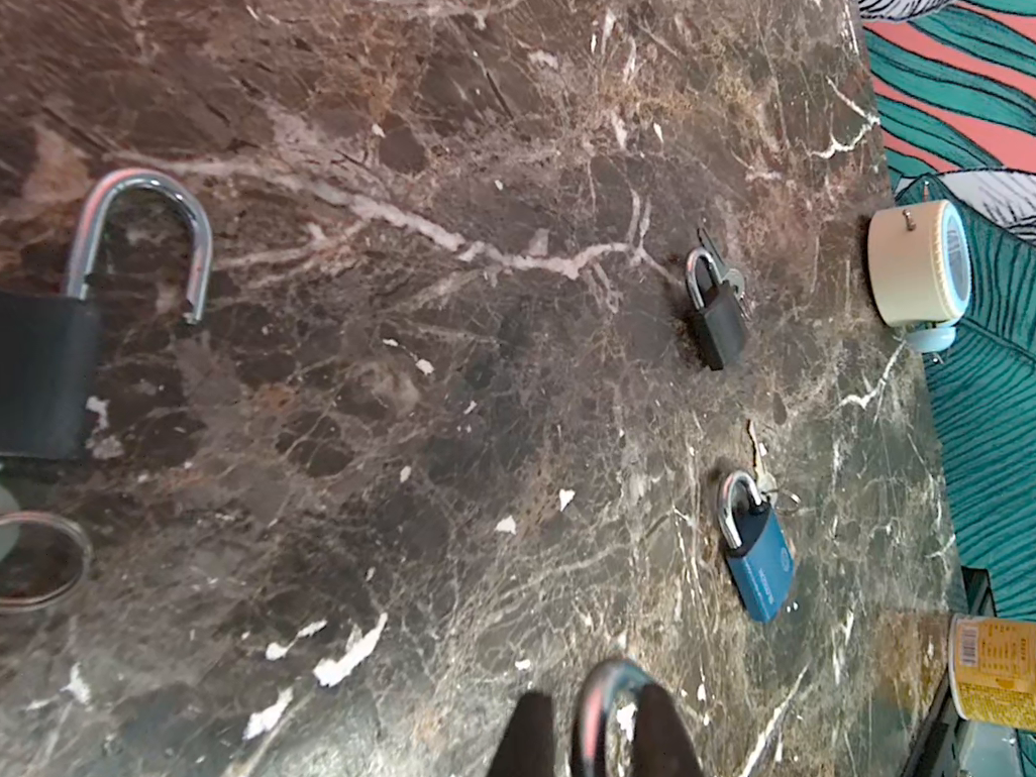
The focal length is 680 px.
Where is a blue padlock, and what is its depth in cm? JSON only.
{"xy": [756, 543], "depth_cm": 30.7}
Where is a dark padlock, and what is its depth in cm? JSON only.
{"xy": [716, 320], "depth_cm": 30.8}
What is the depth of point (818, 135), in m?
0.47
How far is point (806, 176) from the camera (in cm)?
44.1
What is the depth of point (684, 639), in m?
0.28
